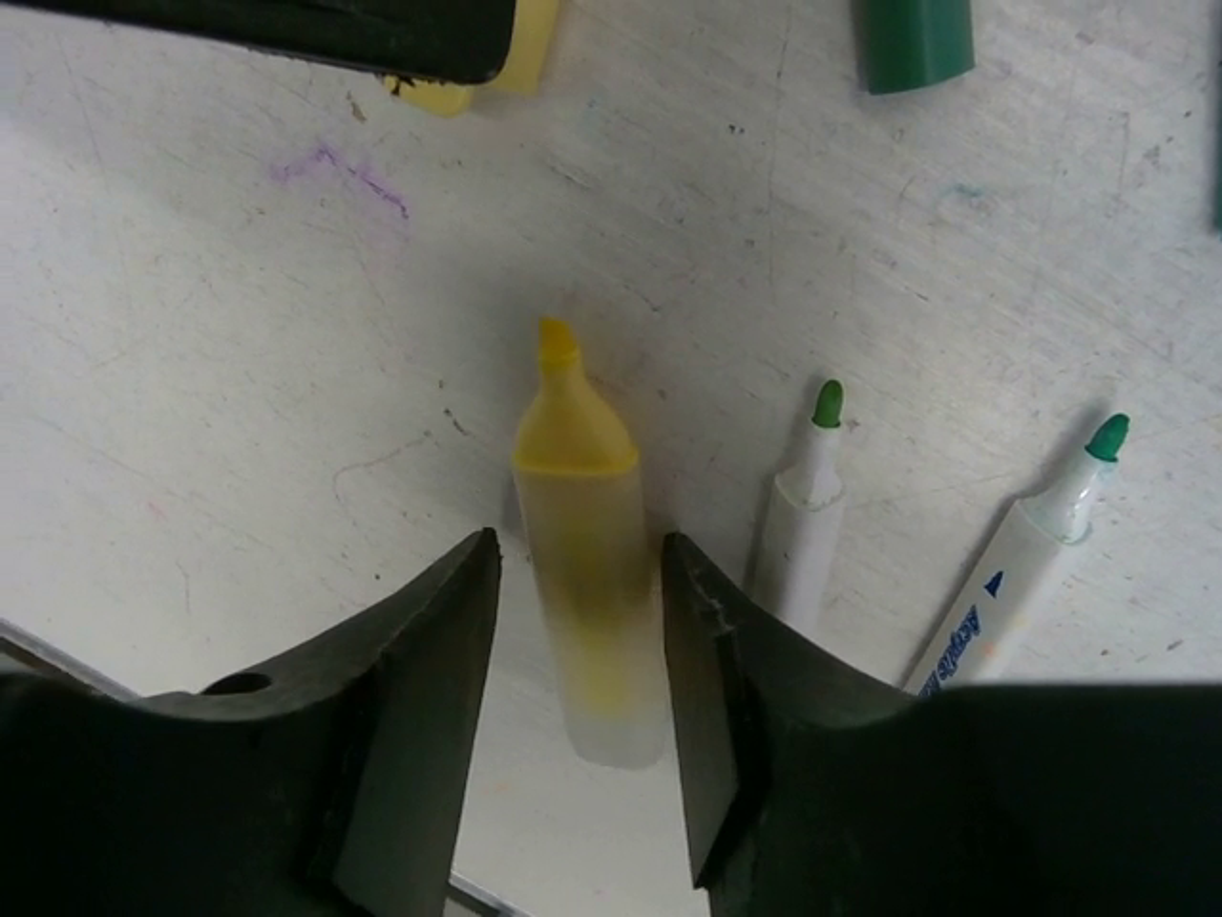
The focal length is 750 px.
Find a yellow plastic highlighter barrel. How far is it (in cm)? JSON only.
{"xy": [575, 457], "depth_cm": 12.9}
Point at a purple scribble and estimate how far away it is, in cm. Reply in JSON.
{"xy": [325, 153], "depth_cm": 12.7}
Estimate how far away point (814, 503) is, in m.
0.13
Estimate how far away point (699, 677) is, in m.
0.10
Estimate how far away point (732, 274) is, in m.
0.12
